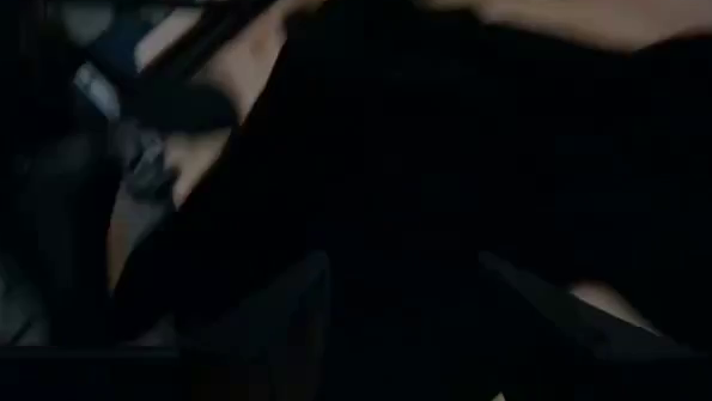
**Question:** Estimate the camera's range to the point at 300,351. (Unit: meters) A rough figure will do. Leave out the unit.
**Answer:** 0.08

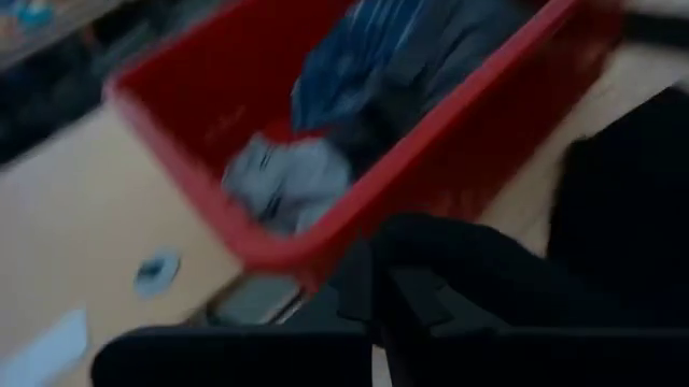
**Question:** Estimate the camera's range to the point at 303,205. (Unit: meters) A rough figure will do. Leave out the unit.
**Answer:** 0.42

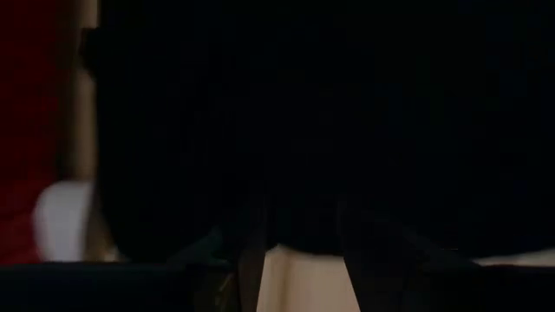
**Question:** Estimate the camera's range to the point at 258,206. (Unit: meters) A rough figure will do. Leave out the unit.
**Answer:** 0.09

